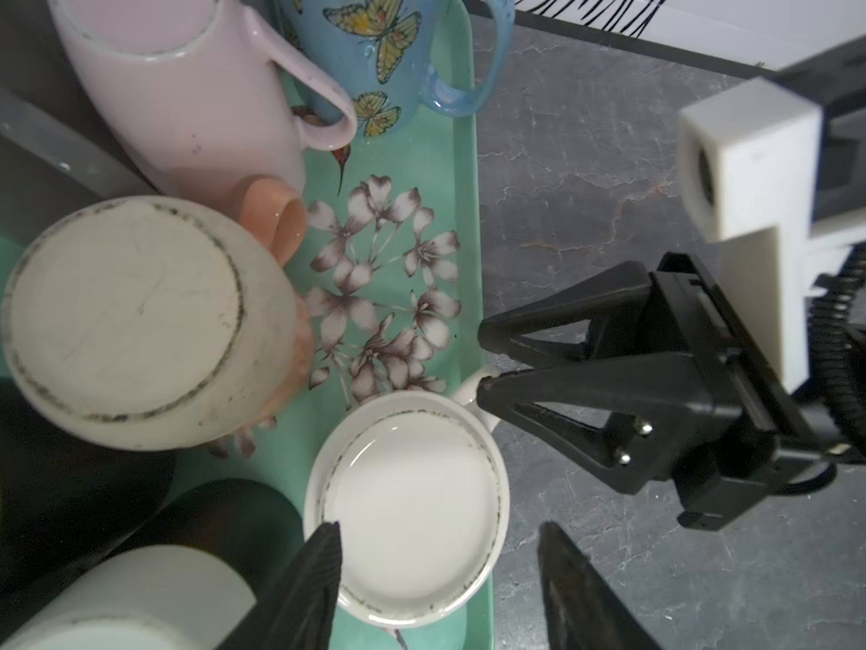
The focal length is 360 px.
Input: If the cream mug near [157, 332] and the handle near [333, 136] were towed in a line straight toward the camera, would the handle be in front?
Output: no
Input: Which word wrongly describes where the cream mug is relative to the handle, right or left?
Output: right
Input: If the handle were spun around to face directly toward the cream mug, which side of the picture would it be facing, left or right?
Output: left
